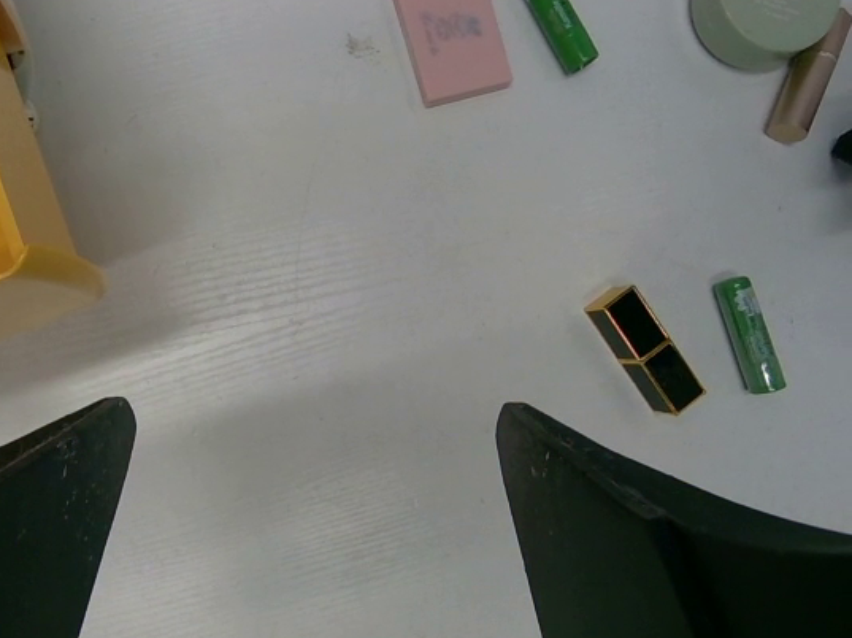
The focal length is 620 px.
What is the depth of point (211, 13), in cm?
34.0
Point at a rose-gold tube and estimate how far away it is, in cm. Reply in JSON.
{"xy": [811, 70], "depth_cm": 35.8}
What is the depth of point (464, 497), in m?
0.345
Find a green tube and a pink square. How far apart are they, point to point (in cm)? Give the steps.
Green tube: pixel (736, 300), depth ≈ 35.0 cm
Pink square: pixel (445, 2), depth ≈ 34.6 cm
Difference across the image ≈ 23.7 cm
Depth difference = 35.0 - 34.6 = 0.4 cm
Distance = √(difference across the image² + depth difference²) = √(23.7² + 0.4²) = 23.7 cm
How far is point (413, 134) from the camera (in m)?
0.349
